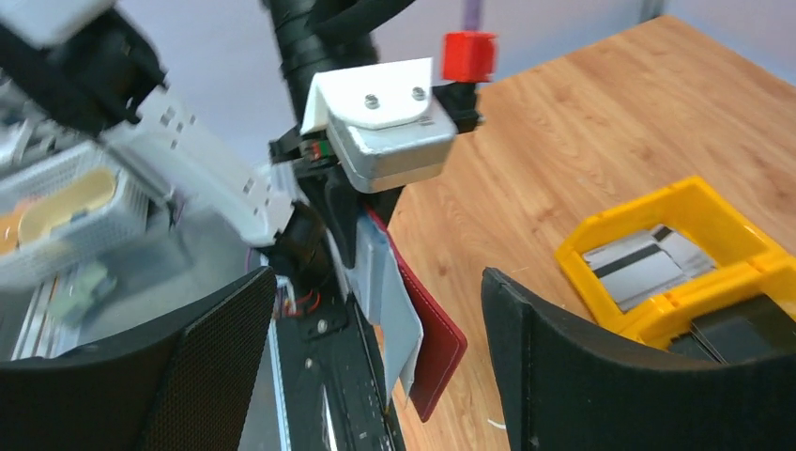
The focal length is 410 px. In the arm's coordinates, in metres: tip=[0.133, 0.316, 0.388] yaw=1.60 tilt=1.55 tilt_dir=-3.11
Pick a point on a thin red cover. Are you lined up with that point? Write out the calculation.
Thin red cover: pixel (443, 347)
Where the gripper would land if lowered straight down: (425, 367)
Gap right in the picture: about 0.013 m
Gap up in the picture: about 0.003 m
Picture right, in the arm's axes = (cos(yaw), sin(yaw)) = (cos(1.60), sin(1.60)) = (-0.029, 1.000)
Picture up, in the arm's axes = (-sin(yaw), cos(yaw)) = (-1.000, -0.029)
Move = gap right * picture right + gap up * picture up = 0.013 * (-0.029, 1.000) + 0.003 * (-1.000, -0.029) = (-0.003, 0.013) m
Target = tip + move = (0.133, 0.316) + (-0.003, 0.013) = (0.130, 0.329) m
Distance to move = sqrt((-0.003)^2 + 0.013^2) = 0.013 m
Lined up (within 0.02 m)? 0.013 < 0.02, so yes
